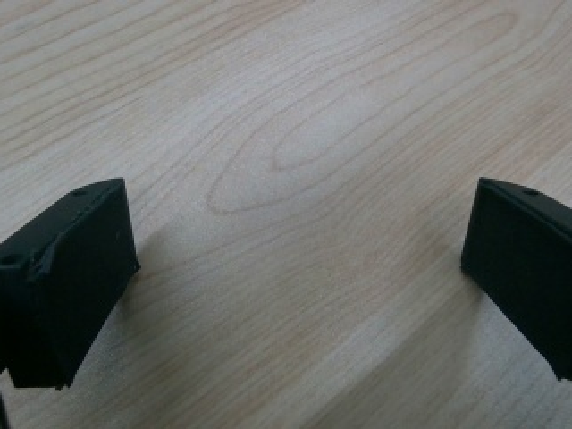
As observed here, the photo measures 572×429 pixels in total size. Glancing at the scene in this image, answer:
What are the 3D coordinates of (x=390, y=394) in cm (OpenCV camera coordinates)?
(2.4, 4.1, 8.9)

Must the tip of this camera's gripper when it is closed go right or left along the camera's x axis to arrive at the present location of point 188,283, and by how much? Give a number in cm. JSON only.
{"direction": "left", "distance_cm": 2.7}

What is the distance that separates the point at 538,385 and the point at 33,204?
135 millimetres

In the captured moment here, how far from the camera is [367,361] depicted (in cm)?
9.1

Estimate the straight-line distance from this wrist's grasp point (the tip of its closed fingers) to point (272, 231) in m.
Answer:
0.012

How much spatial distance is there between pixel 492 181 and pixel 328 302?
0.153 ft

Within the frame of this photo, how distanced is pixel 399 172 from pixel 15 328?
9.6 centimetres

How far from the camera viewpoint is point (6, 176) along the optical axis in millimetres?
106

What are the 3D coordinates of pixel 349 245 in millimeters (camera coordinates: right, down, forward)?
(17, 8, 102)

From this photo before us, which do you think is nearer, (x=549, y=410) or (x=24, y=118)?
(x=549, y=410)

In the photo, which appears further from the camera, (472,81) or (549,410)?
(472,81)

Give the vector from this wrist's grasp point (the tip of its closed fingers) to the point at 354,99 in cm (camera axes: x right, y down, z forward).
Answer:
(1.9, -3.1, 1.4)

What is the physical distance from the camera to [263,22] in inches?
5.23

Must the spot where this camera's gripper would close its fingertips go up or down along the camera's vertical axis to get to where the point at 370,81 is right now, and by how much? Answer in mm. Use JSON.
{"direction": "up", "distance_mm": 38}

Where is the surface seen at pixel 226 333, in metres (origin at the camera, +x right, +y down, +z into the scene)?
(-0.014, 0.028, 0.092)

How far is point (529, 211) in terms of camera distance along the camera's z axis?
7.3cm

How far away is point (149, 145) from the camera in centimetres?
11.2

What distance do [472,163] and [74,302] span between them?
10.7cm

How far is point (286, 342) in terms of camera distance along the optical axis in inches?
3.64

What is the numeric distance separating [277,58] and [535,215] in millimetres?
89

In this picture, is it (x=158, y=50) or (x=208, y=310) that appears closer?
(x=208, y=310)

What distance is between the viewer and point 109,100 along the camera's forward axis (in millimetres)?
118

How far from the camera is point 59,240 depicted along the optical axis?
0.203ft

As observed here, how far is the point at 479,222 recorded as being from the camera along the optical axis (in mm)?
86
